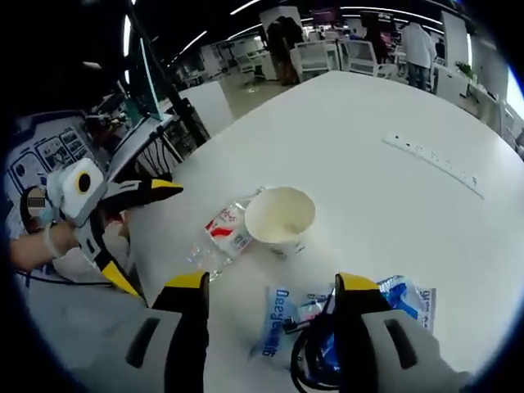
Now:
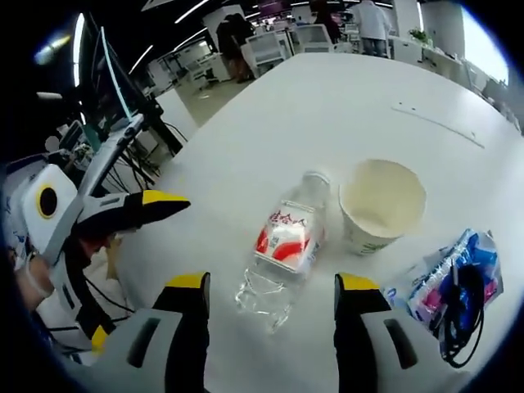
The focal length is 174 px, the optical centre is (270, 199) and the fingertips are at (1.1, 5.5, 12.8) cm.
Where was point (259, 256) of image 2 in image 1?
[206, 233]
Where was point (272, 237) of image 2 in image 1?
[214, 223]
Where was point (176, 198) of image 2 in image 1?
[175, 185]
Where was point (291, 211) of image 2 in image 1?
[232, 210]
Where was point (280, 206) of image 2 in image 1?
[229, 205]
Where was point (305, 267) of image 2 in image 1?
[230, 248]
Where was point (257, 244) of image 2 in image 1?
[207, 225]
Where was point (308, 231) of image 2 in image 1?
[234, 225]
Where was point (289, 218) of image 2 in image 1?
[228, 213]
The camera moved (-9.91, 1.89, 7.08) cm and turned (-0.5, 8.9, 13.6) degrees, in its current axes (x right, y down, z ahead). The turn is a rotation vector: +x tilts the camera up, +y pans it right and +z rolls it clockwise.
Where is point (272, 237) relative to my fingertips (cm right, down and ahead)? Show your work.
Match in image 1: (214, 223)
Lens distortion: small
Corrected for the turn = (214, 223) rotated by (0.5, -8.9, -13.6) degrees = (190, 239)
Parallax in x = 190 - 272 = -82 px
Pixels from centre = 190 - 270 = -80 px
Depth = (focal length * move right - pixels from centre * move ahead) / parallax = (174 * (-9.91) - (-80) * 7.08) / (-82) = (-1724.34 - (-566.4)) / (-82) = -1157.94 / (-82) = 14.1 cm
Right of the camera = (x - centre x) * depth / focal length = (272 - 270) * 14.1 / 174 = 0.2 cm
Down from the camera = (y - centre y) * depth / focal length = (237 - 199) * 14.1 / 174 = 3.1 cm
Offset = (right, down, depth) - fingertips = (0.2, 3.1, 14.1) - (1.1, 5.5, 12.8) = (-0.9, -2.4, 1.3) cm
Would closing now pinch that exact spot? no
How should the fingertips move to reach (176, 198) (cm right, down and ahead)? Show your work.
Match in image 1: (175, 185)
Lens distortion: too large to triangulate
Depth by eye ~ 14.7 cm
Right of the camera ~ -8.9 cm
Down from the camera ~ -0.1 cm
Offset = (right, down, depth) - fingertips = (-8.9, -0.1, 14.7) - (1.1, 5.5, 12.8) = (-10.0, -5.6, 1.9) cm
Would closing now pinch that exact spot? no
